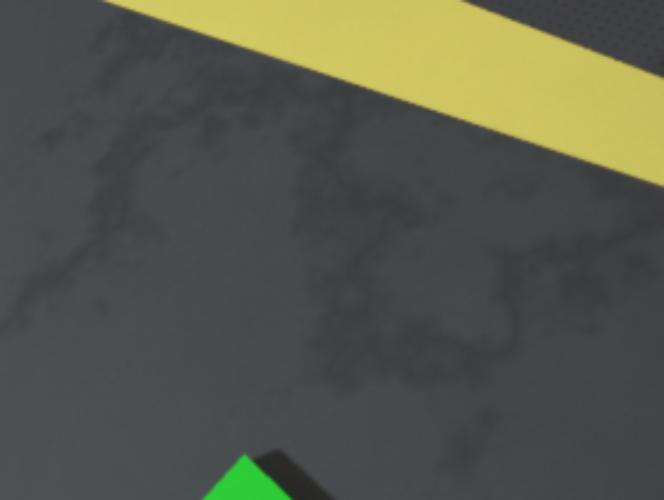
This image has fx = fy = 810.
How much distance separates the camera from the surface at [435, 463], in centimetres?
18.9 cm or so.
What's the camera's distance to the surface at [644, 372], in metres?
Roughly 0.189 m.
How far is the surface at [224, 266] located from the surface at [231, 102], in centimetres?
About 6.5 cm apart.
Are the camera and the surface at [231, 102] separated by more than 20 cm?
Yep.
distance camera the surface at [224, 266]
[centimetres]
The camera is 23.4 cm from the surface at [224, 266].
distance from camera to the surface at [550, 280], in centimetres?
Around 20.6 cm.
